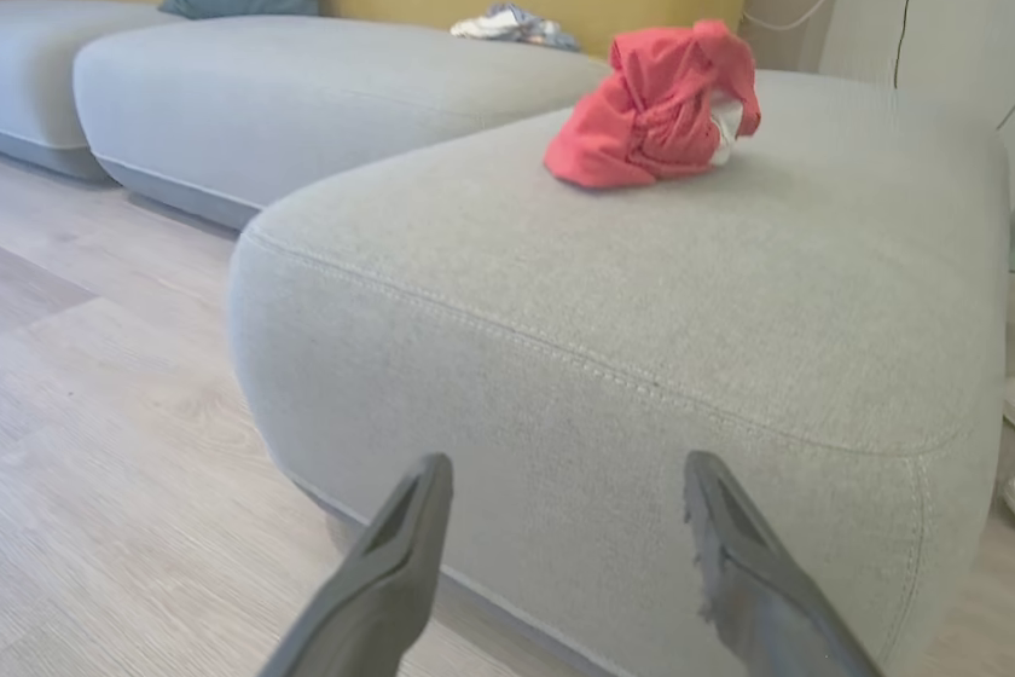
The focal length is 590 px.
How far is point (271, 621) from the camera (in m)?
0.554
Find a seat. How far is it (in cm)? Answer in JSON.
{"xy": [661, 343], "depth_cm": 32.0}
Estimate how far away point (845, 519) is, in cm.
28.5
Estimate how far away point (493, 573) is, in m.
0.428
